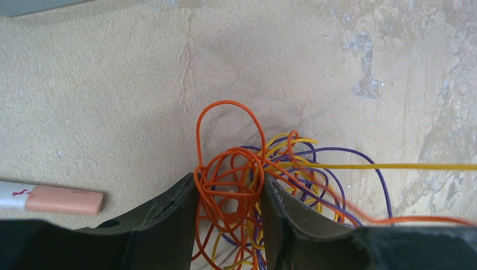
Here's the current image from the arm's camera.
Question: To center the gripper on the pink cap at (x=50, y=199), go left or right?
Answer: Left.

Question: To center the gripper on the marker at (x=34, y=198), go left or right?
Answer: Left.

